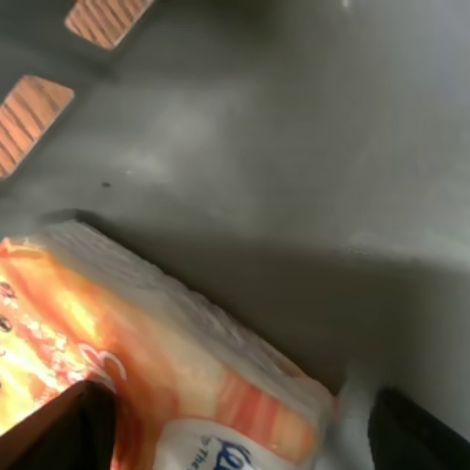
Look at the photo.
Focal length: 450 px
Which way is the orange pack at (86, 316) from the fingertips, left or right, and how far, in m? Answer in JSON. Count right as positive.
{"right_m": -0.027}
